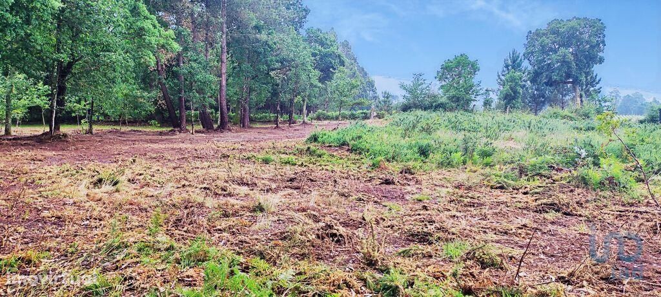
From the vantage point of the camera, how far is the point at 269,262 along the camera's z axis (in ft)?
7.80

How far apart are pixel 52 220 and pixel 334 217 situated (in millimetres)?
2708

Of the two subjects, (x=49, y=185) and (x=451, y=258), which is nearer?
(x=451, y=258)

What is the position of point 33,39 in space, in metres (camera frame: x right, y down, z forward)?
(-7.39, -2.71, 7.96)

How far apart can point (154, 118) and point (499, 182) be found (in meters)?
25.9

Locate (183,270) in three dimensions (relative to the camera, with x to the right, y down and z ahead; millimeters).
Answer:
(-991, 828, 2162)

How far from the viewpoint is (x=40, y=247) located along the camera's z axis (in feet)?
7.89

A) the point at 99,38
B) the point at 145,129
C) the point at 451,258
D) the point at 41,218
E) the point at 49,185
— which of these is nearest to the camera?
the point at 451,258

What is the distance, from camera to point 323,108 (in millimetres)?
49156

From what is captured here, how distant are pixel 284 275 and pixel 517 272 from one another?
1.53m

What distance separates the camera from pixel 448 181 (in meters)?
5.64

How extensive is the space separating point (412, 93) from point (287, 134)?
75.8 feet

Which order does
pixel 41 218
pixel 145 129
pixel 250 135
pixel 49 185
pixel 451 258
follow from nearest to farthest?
1. pixel 451 258
2. pixel 41 218
3. pixel 49 185
4. pixel 250 135
5. pixel 145 129

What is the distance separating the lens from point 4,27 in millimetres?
6840

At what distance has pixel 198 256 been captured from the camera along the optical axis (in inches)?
92.8

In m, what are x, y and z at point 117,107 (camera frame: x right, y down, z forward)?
(-10.09, -1.96, 15.20)

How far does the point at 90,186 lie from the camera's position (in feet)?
14.4

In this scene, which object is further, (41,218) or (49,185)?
(49,185)

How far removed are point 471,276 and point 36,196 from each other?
4660mm

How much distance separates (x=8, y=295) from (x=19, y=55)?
9.84m

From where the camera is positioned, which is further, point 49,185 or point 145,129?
point 145,129

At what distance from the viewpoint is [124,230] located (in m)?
2.81

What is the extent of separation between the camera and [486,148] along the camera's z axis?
756 centimetres
